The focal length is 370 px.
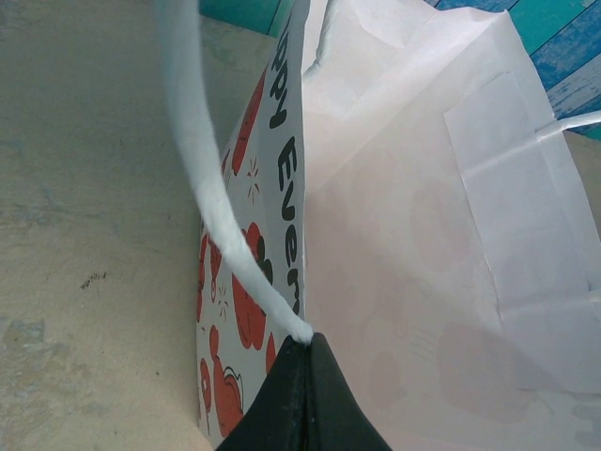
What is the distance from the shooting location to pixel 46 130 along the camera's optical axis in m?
0.333

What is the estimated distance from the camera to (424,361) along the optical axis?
0.220 metres

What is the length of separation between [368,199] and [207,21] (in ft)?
1.083

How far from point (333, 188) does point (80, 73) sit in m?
0.281

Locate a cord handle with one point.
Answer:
(203, 160)

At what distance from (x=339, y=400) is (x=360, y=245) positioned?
0.236 meters

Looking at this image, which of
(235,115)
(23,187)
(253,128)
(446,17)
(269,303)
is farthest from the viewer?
(235,115)

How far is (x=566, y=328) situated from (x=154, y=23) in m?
0.473

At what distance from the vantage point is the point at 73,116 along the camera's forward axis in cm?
34.7

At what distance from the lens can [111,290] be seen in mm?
310

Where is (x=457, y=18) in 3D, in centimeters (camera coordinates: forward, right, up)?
(17.6, 7.6, 10.1)

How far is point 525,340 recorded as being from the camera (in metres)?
0.163

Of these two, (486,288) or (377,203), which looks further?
(377,203)

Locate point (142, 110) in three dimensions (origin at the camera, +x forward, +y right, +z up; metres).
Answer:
(0.376, -0.165, 0.119)

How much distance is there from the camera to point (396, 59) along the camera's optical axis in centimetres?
19.7

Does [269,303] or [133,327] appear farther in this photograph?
[133,327]

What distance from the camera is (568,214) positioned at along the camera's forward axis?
0.153m

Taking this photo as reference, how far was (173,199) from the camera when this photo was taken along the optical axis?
357 millimetres
